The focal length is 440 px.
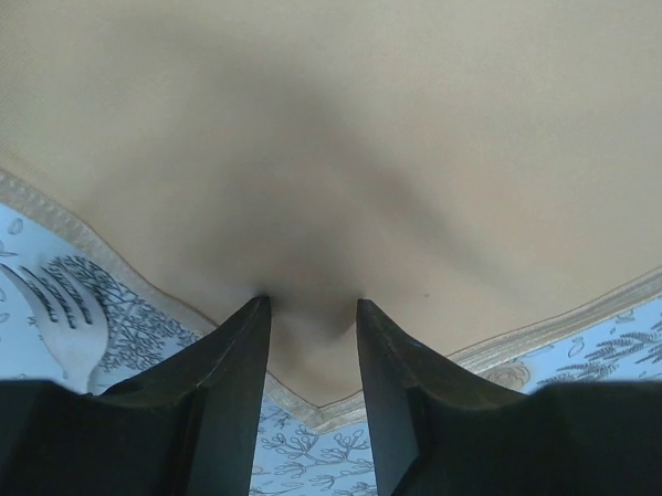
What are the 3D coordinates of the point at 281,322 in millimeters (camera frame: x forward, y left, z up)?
(158, 18, -27)

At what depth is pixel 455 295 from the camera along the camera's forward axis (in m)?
0.160

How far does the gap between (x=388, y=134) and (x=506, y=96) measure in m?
0.034

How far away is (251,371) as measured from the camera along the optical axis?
0.111 metres

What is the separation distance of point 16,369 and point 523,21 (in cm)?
20.0

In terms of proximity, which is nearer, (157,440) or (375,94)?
(157,440)

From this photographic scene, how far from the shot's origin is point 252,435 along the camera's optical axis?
116 mm

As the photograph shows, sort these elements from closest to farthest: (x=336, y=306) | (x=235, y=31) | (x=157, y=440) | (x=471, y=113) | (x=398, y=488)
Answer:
(x=157, y=440)
(x=398, y=488)
(x=235, y=31)
(x=471, y=113)
(x=336, y=306)

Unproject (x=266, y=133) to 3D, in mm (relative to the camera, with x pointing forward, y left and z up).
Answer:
(117, 17, 31)

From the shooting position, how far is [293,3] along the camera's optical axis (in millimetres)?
100

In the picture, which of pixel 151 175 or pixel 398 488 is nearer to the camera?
pixel 398 488

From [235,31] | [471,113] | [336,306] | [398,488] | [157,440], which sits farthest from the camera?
[336,306]

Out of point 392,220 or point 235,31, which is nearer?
point 235,31

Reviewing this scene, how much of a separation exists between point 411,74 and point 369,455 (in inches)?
7.22

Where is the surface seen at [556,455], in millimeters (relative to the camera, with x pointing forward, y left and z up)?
(34, -17, -16)

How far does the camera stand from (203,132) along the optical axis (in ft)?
0.378

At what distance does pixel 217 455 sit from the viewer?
0.242 ft

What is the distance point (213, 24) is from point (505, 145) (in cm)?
8.6

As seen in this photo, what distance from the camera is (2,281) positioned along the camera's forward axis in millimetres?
132

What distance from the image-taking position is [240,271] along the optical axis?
0.143 meters

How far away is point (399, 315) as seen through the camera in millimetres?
163

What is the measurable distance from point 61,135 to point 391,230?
0.098 m
